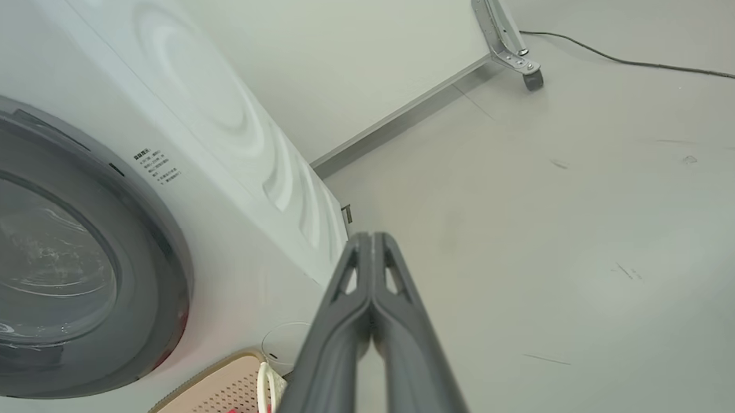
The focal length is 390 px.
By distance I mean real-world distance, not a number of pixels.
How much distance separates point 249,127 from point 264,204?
24.6cm

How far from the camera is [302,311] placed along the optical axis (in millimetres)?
608

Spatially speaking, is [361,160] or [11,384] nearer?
[11,384]

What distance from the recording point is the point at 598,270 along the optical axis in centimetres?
55.1

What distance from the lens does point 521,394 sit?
48.2 centimetres

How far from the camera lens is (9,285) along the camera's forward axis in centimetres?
53.0

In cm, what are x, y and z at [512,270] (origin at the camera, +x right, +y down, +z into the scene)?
(23.6, 10.5, 63.1)

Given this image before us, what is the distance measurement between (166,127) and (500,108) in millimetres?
813

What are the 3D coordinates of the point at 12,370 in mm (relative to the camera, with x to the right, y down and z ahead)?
(-526, 241, 517)

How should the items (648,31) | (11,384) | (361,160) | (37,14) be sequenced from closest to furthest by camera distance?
1. (37,14)
2. (11,384)
3. (648,31)
4. (361,160)

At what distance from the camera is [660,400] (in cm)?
40.2

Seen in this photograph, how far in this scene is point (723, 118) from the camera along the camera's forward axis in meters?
0.622

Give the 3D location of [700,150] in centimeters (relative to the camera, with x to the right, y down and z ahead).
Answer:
(51.1, -8.6, 60.2)

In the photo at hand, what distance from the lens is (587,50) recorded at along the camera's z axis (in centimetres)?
98.2

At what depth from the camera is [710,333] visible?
1.392 feet

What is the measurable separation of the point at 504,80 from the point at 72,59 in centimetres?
100.1

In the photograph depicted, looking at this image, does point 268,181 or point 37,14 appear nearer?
point 37,14

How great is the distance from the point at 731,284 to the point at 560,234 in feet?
0.733

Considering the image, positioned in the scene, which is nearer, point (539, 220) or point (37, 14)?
point (37, 14)

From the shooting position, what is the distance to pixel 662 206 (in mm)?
571

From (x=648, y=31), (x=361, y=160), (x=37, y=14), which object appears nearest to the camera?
(x=37, y=14)

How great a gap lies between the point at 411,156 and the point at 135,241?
771 mm

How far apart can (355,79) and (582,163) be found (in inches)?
23.19
